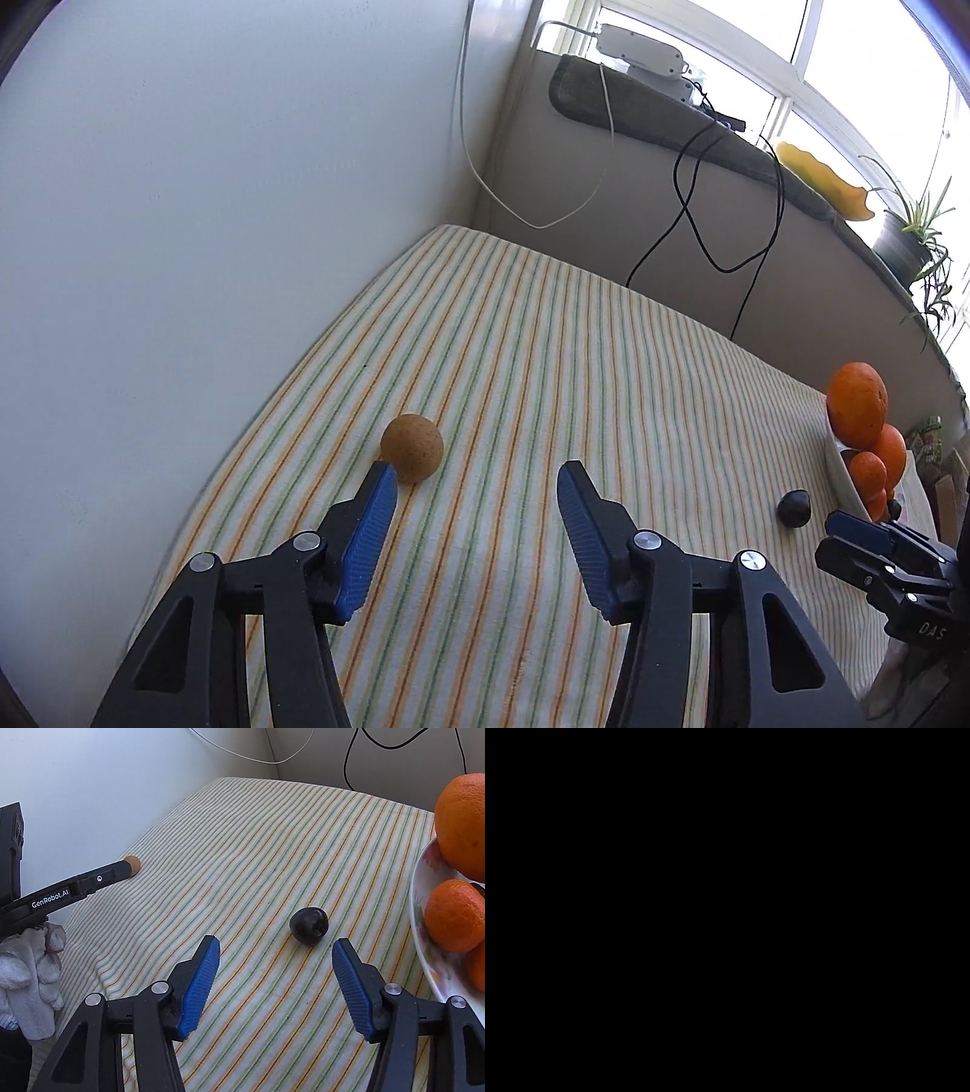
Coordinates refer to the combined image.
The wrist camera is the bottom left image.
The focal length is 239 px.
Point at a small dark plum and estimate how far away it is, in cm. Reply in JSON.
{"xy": [308, 925], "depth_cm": 14.1}
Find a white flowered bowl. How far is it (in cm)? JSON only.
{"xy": [425, 946], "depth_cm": 9.9}
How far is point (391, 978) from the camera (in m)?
0.12
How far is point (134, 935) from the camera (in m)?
0.19
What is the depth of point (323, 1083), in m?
0.09
